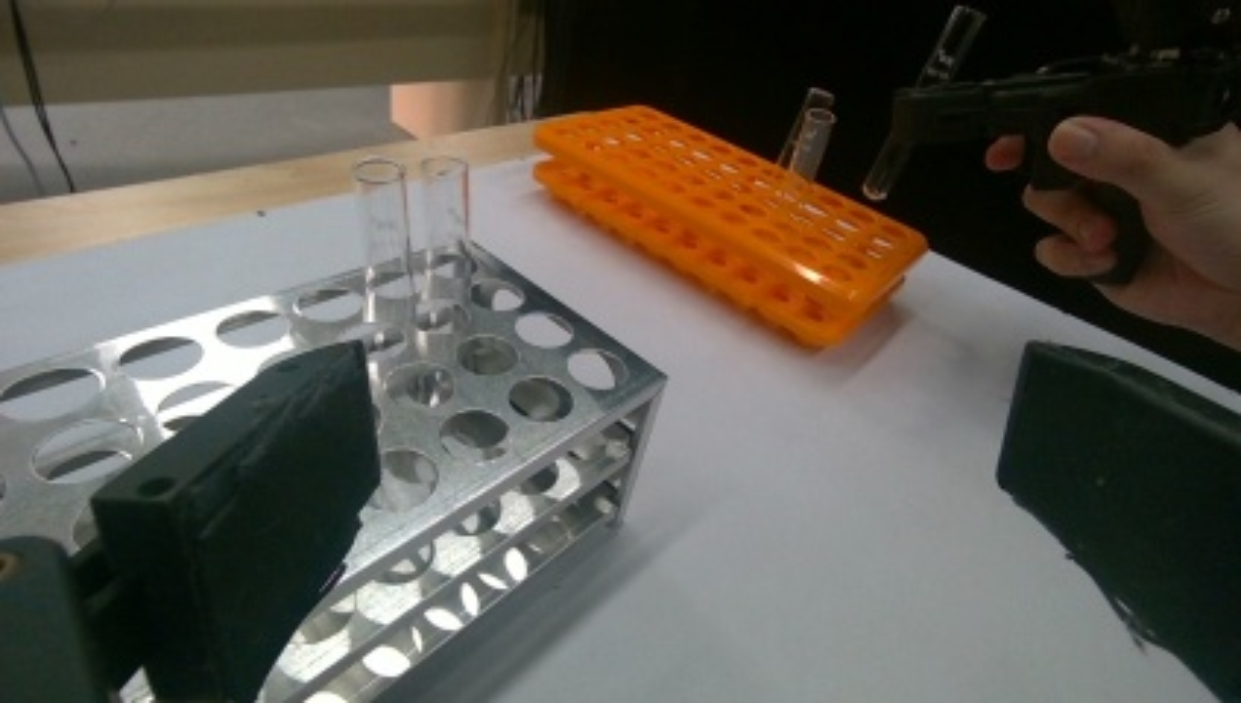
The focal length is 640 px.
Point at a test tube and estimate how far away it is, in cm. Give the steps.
Location: (381, 200)
Edges: (377, 156), (389, 299)
Size in the image = √((389 − 377)² + (299 − 156)²) = 144 px
Real size ≈ 4.5 cm
Distance from the camera = focal length × real size / size in the image = 640 × 4.5 / 144 = 20.0 cm
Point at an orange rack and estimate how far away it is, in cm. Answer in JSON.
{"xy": [791, 250], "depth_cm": 35.3}
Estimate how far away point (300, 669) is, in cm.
13.6
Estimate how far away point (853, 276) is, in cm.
34.0
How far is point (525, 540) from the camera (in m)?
0.201
